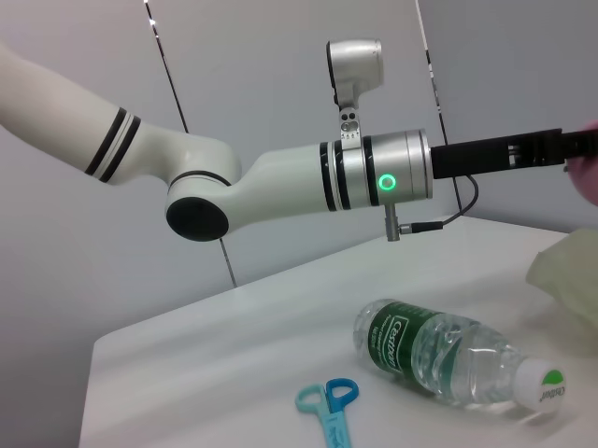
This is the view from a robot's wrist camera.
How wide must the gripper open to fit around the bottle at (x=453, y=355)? 6.1 cm.
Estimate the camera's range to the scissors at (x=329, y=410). 44.8 cm.
